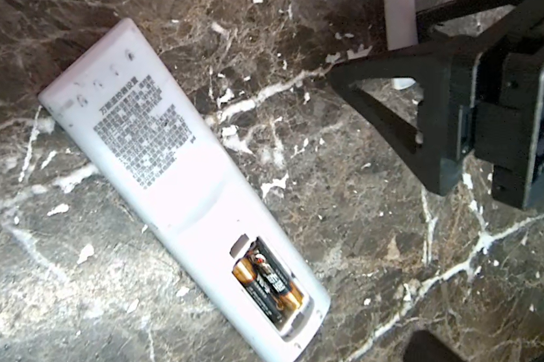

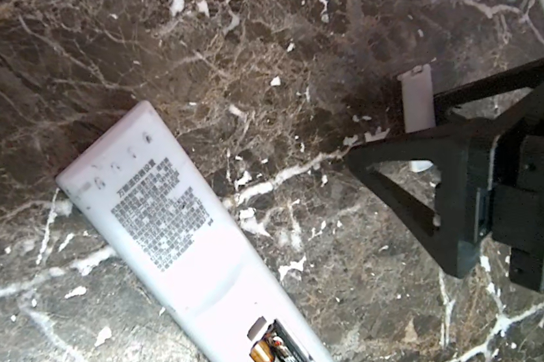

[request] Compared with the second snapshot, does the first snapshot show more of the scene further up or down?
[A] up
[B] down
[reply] B
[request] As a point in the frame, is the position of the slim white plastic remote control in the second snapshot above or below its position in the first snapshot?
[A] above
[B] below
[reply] B
